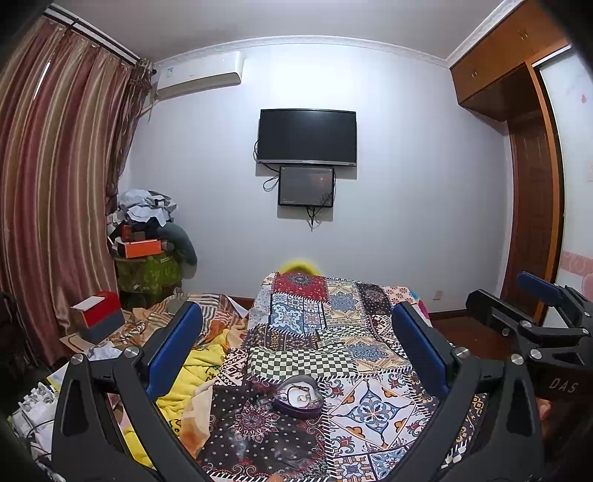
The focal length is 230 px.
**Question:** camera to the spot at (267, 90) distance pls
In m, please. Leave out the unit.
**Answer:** 1.56

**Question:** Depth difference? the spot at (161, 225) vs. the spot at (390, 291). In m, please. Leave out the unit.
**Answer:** 0.44

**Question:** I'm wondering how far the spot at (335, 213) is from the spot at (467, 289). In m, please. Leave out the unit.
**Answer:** 1.52

